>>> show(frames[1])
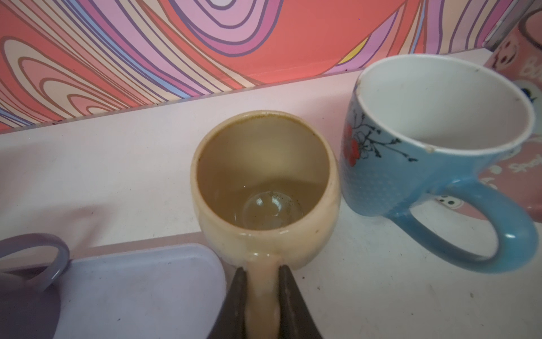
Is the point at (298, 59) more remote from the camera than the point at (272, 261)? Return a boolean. True
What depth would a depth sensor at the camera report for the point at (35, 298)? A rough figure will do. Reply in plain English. The camera sees the point at (35, 298) at a depth of 15 cm.
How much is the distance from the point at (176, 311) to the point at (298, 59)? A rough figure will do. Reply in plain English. Measured point to point, the point at (176, 311) and the point at (298, 59) are 35 cm apart.
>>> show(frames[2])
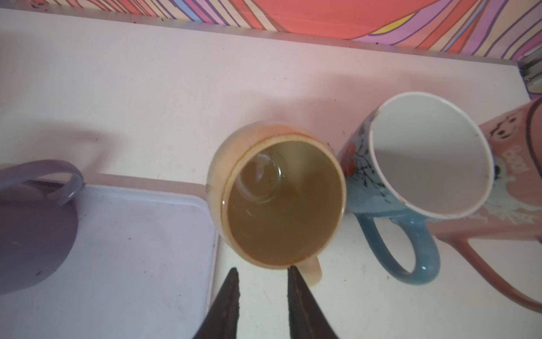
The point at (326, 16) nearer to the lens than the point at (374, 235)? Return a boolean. False
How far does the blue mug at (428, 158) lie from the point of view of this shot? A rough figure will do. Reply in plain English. The distance between the camera and the blue mug at (428, 158) comes out to 15 cm.
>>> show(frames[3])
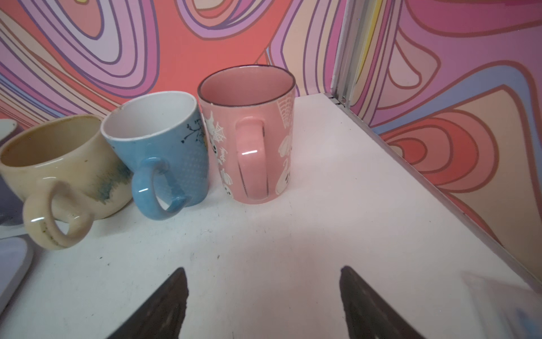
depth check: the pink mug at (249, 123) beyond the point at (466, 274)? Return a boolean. False
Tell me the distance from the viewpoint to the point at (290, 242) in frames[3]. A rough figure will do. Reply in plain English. In camera coordinates, the point at (290, 242) in frames[3] has a depth of 19 cm.
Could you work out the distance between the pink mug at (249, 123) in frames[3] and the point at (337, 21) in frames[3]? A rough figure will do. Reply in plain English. The pink mug at (249, 123) in frames[3] and the point at (337, 21) in frames[3] are 37 cm apart.
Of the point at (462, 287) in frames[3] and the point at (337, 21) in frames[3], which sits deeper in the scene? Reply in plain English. Of the point at (462, 287) in frames[3] and the point at (337, 21) in frames[3], the one sitting further away is the point at (337, 21) in frames[3].
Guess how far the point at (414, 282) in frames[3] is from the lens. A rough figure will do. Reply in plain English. The camera is separated from the point at (414, 282) in frames[3] by 16 cm.
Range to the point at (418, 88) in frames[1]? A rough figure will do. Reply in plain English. Measured from the camera, the point at (418, 88) in frames[1] is 14 cm away.
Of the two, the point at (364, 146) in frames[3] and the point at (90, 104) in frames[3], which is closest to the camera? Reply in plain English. Of the point at (364, 146) in frames[3] and the point at (90, 104) in frames[3], the camera is closer to the point at (364, 146) in frames[3].
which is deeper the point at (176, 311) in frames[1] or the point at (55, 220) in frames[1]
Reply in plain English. Of the point at (176, 311) in frames[1] and the point at (55, 220) in frames[1], the one sitting further away is the point at (55, 220) in frames[1].
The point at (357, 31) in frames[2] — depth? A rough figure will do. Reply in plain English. The camera depth at the point at (357, 31) in frames[2] is 29 cm.
